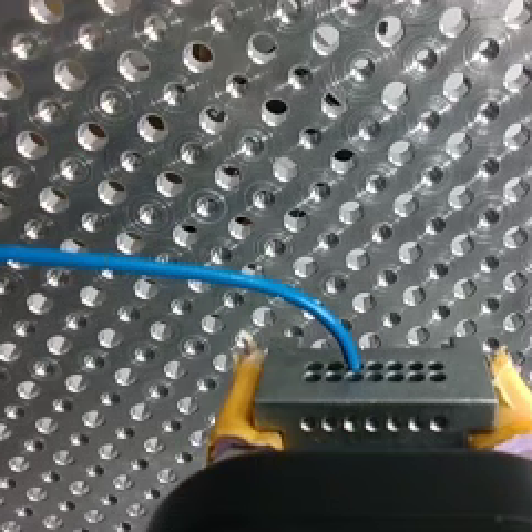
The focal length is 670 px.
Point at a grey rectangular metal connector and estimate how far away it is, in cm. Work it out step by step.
Pixel: (415, 402)
Opposite edges: (256, 397), (495, 397)
Size in the image = 495 - 256 = 239 px
Actual size ≈ 4.0 cm
Depth = focal length · actual size / size in the image = 670 · 4.0 / 239 = 11.2 cm
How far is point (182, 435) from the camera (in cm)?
29.4
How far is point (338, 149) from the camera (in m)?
0.228
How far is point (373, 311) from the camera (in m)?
0.265
